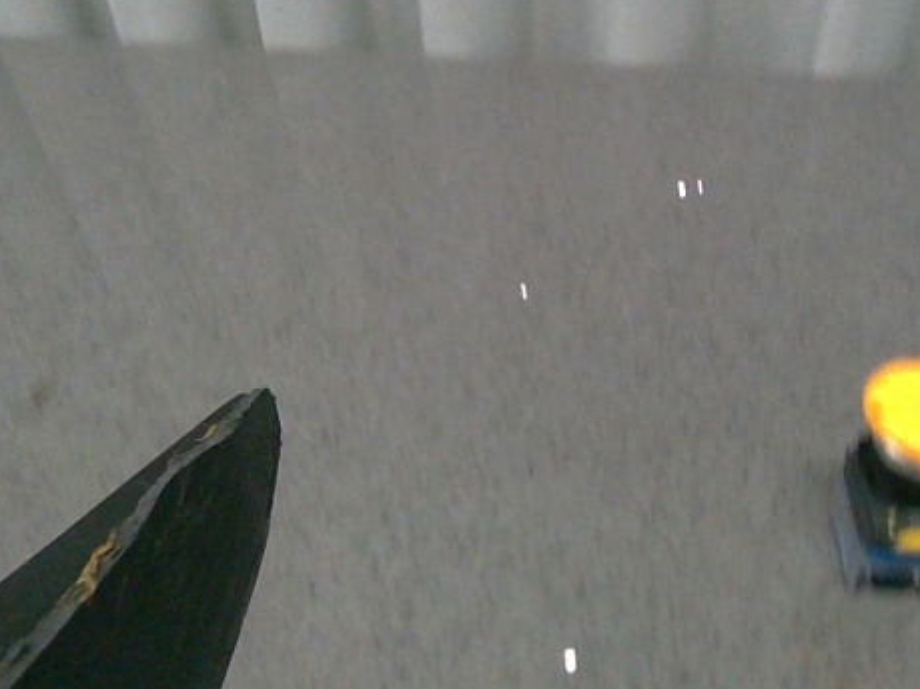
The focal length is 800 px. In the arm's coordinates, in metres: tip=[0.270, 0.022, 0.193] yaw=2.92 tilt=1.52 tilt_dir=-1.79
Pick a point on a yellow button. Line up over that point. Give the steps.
Yellow button: pixel (900, 473)
Going straight down, the gripper lands: below the picture
Offset right in the picture ~ 0.104 m
Offset up in the picture ~ 0.092 m
Picture right, in the arm's axes = (cos(yaw), sin(yaw)) = (cos(2.92), sin(2.92)) = (-0.976, 0.220)
Picture up, in the arm's axes = (-sin(yaw), cos(yaw)) = (-0.220, -0.976)
Move = offset right * picture right + offset up * picture up = 0.104 * (-0.976, 0.220) + 0.092 * (-0.220, -0.976) = (-0.122, -0.067) m
New position = tip + move = (0.270, 0.022) + (-0.122, -0.067) = (0.148, -0.045) m
Length of the move = sqrt((-0.122)**2 + (-0.067)**2) = 0.139 m
Lined up before moving (within 0.02 m)? 0.139 >= 0.02, so no
